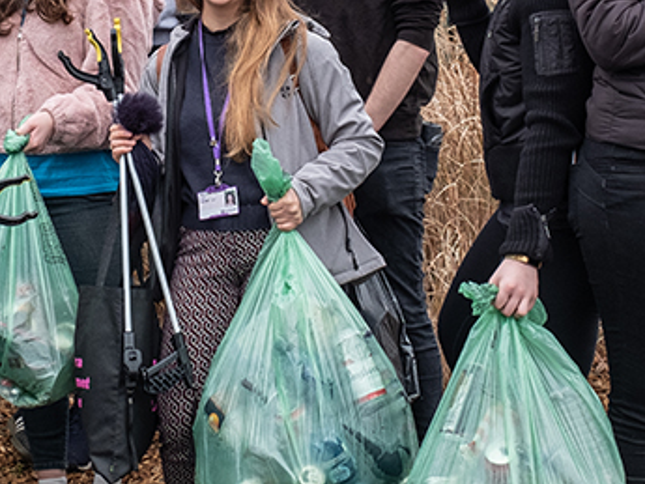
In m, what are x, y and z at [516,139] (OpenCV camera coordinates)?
(0.45, -0.24, 3.47)

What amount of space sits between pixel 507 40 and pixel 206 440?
117 centimetres

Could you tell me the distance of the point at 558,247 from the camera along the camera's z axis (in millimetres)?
3421

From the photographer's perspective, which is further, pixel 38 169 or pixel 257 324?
pixel 38 169

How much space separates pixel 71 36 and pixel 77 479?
1483mm

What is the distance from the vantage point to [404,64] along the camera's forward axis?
13.7 feet

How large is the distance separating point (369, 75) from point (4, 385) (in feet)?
4.49

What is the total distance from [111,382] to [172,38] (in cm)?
94

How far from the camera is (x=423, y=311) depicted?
436 cm

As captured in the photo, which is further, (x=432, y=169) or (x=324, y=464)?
(x=432, y=169)

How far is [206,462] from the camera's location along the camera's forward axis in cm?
351

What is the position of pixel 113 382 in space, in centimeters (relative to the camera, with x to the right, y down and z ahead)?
(-57, 38, 396)

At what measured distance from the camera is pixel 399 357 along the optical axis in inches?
150

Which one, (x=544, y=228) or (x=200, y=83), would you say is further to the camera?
(x=200, y=83)

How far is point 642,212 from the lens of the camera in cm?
317

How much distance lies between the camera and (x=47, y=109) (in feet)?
13.0

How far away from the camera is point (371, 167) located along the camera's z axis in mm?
3784

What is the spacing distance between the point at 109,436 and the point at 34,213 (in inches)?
25.1

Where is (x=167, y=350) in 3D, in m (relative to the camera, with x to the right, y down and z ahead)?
(-0.41, 0.28, 3.86)

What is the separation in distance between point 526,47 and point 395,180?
964 mm

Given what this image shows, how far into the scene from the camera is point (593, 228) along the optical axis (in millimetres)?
3252
